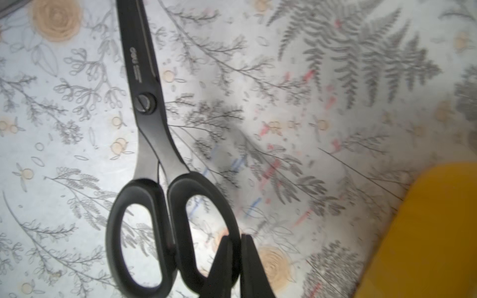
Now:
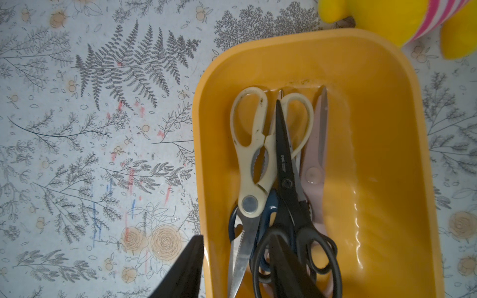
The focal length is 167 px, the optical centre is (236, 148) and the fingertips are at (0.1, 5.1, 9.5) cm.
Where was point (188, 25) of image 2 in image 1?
[440, 43]
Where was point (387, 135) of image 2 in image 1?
out of view
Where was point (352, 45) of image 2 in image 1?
out of view
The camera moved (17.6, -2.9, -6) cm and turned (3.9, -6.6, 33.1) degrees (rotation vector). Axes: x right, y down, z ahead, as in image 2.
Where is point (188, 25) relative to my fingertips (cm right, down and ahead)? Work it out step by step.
In image 1: (440, 43)
Lens distortion: small
Corrected for the turn = (440, 43) rotated by (-3.9, 6.6, -33.1) degrees = (378, -58)
Disparity in x = 378 - 188 = 190 px
Pixels from centre = 378 - 236 = 142 px
Depth = (focal length * move right - pixels from centre * move ahead) / disparity = (167 * 17.6 - 142 * (-6)) / 190 = (2939.2 - (-852)) / 190 = 3791.2 / 190 = 20.0 cm
Right of the camera ~ -5.7 cm
Down from the camera ~ -13.8 cm
Offset = (right, down, depth) - fingertips = (-5.7, -13.8, 20.0) - (0.1, 5.1, 9.5) = (-5.8, -18.9, 10.5) cm
Between the fingers? no
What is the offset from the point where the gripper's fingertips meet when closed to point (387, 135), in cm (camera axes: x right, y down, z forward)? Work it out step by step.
In image 1: out of view, so can't triangulate
Depth ~ 13.8 cm
Right of the camera = (x - centre x) * depth / focal length = (387 - 236) * 13.8 / 167 = 12.5 cm
Down from the camera = (y - centre y) * depth / focal length = (135 - 148) * 13.8 / 167 = -1.1 cm
Offset = (right, down, depth) - fingertips = (12.5, -1.1, 13.8) - (0.1, 5.1, 9.5) = (12.4, -6.2, 4.3) cm
Between the fingers? no
